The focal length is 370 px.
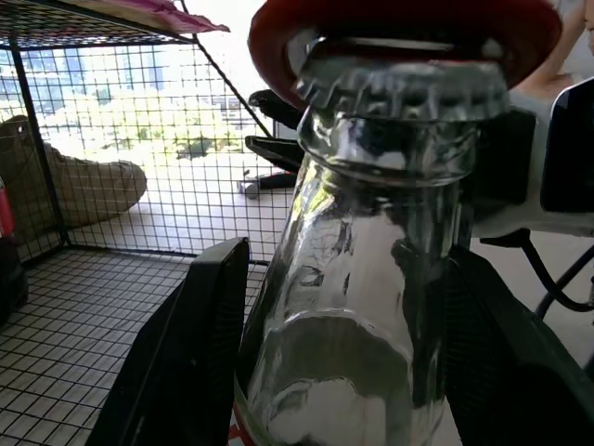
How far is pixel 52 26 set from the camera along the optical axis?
252 mm

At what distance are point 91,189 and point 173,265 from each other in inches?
6.92

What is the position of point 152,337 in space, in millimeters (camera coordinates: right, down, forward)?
(-26, 21, 67)

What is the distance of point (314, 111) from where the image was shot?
0.075 metres

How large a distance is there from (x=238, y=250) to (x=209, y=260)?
0.035ft

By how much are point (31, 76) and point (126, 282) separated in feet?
0.758

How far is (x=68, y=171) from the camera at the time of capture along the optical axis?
0.421 metres

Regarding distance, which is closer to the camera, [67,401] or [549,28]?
[549,28]

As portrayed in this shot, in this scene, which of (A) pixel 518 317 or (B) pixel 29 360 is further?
(B) pixel 29 360

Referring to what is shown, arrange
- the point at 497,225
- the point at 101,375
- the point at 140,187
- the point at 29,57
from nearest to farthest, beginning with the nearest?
the point at 497,225 < the point at 101,375 < the point at 29,57 < the point at 140,187

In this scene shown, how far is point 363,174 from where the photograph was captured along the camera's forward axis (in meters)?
0.074

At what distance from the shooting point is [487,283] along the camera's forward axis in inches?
2.90

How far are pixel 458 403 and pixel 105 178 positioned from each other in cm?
49.1

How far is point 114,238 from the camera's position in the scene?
0.424 m

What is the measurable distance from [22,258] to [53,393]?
0.202 metres

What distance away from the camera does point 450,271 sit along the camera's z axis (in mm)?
81

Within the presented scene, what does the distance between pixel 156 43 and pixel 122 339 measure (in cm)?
24.1

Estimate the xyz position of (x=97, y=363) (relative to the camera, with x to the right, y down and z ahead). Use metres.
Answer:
(-0.128, 0.091, 0.233)

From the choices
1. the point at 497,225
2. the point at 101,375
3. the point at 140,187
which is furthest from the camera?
the point at 140,187

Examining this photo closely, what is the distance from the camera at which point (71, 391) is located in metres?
0.211

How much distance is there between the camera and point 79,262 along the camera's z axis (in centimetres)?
36.8

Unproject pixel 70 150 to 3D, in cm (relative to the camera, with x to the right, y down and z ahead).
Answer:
(-26.4, -8.3, 42.4)
